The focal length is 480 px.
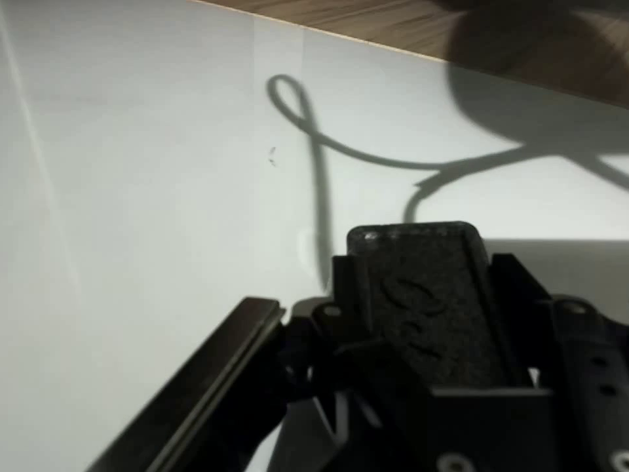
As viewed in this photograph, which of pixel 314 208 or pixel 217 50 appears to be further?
pixel 217 50

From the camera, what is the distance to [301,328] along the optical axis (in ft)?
0.403

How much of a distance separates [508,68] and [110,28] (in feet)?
1.424

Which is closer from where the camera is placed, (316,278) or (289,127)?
(316,278)

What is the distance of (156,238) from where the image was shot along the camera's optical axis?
0.242 m

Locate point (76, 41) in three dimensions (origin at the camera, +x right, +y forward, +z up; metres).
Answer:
(-0.232, 0.485, 0.190)

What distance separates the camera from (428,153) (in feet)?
1.086

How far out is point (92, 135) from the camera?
12.82 inches

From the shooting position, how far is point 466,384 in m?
0.124

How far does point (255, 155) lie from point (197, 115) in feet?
0.239

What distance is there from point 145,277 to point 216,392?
14.0cm

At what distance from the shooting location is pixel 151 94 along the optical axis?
15.12 inches

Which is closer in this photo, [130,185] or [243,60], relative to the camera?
[130,185]

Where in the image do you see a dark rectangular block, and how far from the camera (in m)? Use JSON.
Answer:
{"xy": [431, 315], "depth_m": 0.139}

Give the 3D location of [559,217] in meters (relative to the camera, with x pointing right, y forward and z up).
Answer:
(0.146, 0.278, 0.011)

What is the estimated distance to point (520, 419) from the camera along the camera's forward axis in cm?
8.8

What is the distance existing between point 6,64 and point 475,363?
0.465m

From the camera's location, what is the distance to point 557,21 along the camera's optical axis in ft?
2.442
